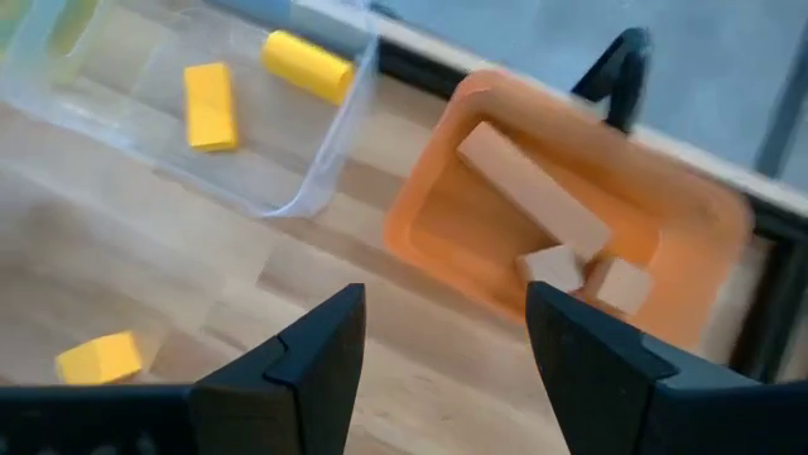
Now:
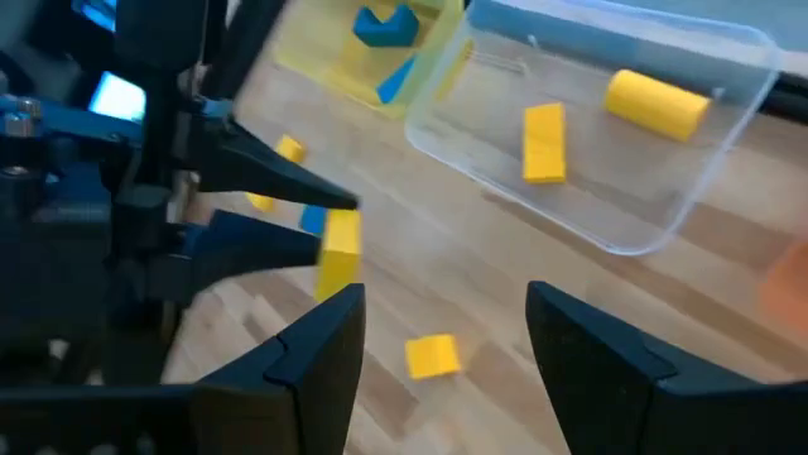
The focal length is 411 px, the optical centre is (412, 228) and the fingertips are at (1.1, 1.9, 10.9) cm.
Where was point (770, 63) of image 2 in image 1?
[369, 27]
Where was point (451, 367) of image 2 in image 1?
[132, 367]
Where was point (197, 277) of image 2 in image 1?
out of view
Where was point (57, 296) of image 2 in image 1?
out of view
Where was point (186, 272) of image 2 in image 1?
out of view
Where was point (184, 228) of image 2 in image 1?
out of view
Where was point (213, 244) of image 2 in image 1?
out of view
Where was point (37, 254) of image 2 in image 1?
out of view
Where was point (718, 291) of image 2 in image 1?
[375, 239]
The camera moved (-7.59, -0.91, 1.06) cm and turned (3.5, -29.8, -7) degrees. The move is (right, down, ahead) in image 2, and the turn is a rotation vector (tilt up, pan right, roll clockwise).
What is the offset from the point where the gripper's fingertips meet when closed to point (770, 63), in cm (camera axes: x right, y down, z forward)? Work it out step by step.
In image 1: (369, 27)
Lens distortion: small
Without the rotation = (369, 27) rotated by (-3.5, 29.8, 7) degrees = (618, 49)
Shift in x = 618 - 770 = -152 px
Pixels from centre = 618 - 412 = 206 px
Depth = (focal length * move right - pixels from centre * move ahead) / shift = (411 * (-7.59) - 206 * 1.06) / (-152) = (-3119.49 - 218.36) / (-152) = -3337.85 / (-152) = 22.0 cm
Right of the camera ≈ 19.4 cm
Down from the camera ≈ -8.9 cm
From the fingertips = (right, down, depth) - fingertips = (19.4, -8.9, 22.0) - (1.1, 1.9, 10.9) = (18.3, -10.8, 11.1) cm
Would the fingertips close on that exact spot? no
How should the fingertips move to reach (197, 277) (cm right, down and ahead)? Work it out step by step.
In image 1: out of view, so can't triangulate
Estimated depth ≈ 19.0 cm
Right of the camera = (x - centre x) * depth / focal length = (197 - 412) * 19.0 / 411 = -9.9 cm
Down from the camera = (y - centre y) * depth / focal length = (277 - 228) * 19.0 / 411 = 2.3 cm
From the fingertips = (right, down, depth) - fingertips = (-9.9, 2.3, 19.0) - (1.1, 1.9, 10.9) = (-11.0, 0.4, 8.1) cm
Would the fingertips close on that exact spot? no
